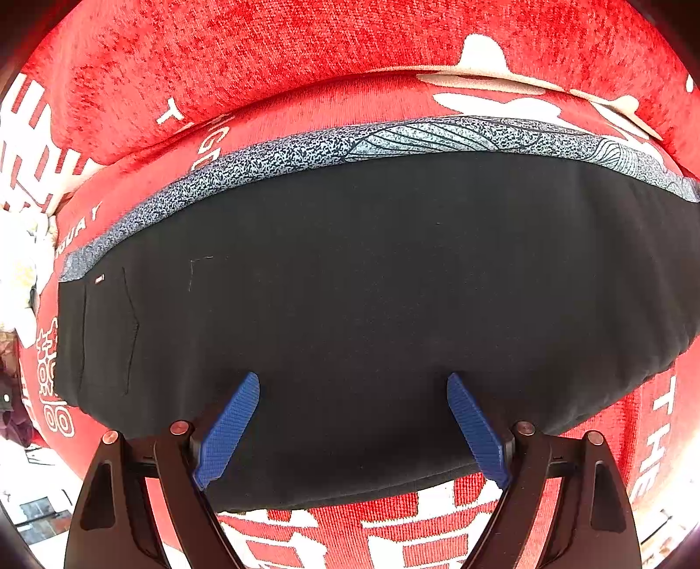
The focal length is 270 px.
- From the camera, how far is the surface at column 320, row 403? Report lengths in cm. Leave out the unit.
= 10.7
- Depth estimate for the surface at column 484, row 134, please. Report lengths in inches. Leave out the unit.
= 4.3
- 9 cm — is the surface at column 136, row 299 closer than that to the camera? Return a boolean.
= false
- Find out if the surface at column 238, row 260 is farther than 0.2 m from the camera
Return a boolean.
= false
